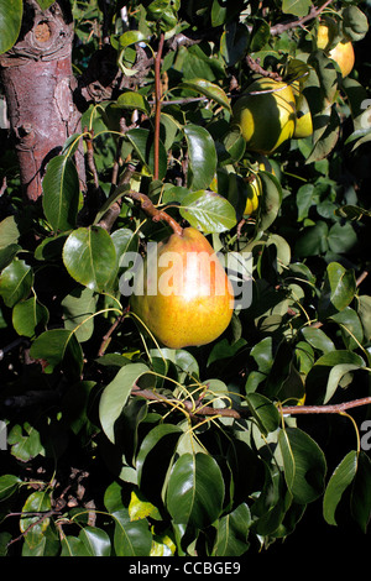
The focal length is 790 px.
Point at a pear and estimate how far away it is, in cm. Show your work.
Position in the image: (183, 292)
Edge pixels: (183, 229), (187, 345)
Apparent size = √((187 - 183)² + (345 - 229)²) = 116 px
Actual size ≈ 9.1 cm
Depth = focal length · actual size / apparent size = 790 · 9.1 / 116 = 62.0 cm
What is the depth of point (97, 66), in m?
0.704
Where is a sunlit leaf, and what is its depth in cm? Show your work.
Position in the image: (339, 485)
Edge pixels: (325, 519), (354, 450)
Apparent size = √((354 - 325)² + (519 - 450)²) = 75 px
Actual size ≈ 6.0 cm
Depth = focal length · actual size / apparent size = 790 · 6.0 / 75 = 63.2 cm
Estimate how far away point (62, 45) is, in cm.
66.1
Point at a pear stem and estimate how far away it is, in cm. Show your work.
Position in the image: (155, 210)
Edge pixels: (125, 192), (182, 233)
Apparent size = √((182 - 125)² + (233 - 192)²) = 70 px
Actual size ≈ 5.5 cm
Depth = focal length · actual size / apparent size = 790 · 5.5 / 70 = 62.1 cm
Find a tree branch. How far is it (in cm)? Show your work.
Position in the image: (157, 103)
Edge pixels: (155, 178), (162, 32)
Apparent size = √((162 - 155)² + (178 - 32)²) = 146 px
Actual size ≈ 11.5 cm
Depth = focal length · actual size / apparent size = 790 · 11.5 / 146 = 62.2 cm
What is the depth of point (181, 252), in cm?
61.5
